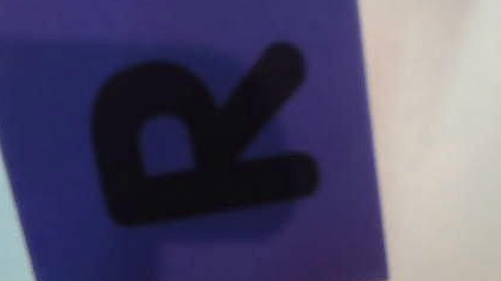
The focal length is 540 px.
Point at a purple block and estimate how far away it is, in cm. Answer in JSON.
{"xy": [229, 203], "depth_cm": 7.4}
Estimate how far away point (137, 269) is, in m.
0.073
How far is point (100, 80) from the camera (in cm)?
7.0
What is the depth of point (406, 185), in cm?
13.2
